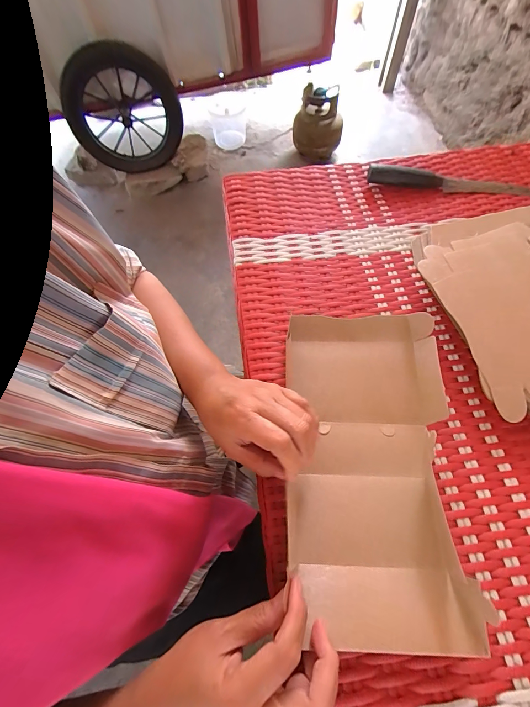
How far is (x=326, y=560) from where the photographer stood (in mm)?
253

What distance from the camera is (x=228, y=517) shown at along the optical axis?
0.418 m

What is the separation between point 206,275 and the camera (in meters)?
1.379

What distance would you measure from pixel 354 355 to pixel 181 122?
1606mm

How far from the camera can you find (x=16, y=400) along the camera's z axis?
0.187 meters

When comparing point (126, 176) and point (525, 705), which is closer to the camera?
point (525, 705)

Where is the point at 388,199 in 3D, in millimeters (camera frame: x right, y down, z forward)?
(181, -226, 459)

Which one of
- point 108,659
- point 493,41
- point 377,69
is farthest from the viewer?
point 377,69

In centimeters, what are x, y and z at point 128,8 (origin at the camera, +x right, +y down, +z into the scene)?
(-48.6, -122.7, 111.1)

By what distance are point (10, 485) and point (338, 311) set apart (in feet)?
1.084

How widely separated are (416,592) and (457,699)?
71 mm

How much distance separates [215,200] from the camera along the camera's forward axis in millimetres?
1636

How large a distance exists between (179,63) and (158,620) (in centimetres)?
175.2

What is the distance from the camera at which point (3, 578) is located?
160 mm

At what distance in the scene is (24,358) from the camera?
207mm

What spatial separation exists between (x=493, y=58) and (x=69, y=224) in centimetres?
209.7

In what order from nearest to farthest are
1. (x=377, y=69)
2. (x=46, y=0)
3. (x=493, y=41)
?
(x=46, y=0), (x=493, y=41), (x=377, y=69)

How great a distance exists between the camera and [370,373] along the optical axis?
33.6cm

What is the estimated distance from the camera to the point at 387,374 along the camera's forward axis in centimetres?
33.4

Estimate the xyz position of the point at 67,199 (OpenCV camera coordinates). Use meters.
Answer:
(-0.154, -0.120, 0.243)

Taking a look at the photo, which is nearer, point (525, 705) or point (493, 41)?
point (525, 705)

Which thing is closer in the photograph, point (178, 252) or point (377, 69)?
point (178, 252)

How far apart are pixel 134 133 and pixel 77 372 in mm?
1631
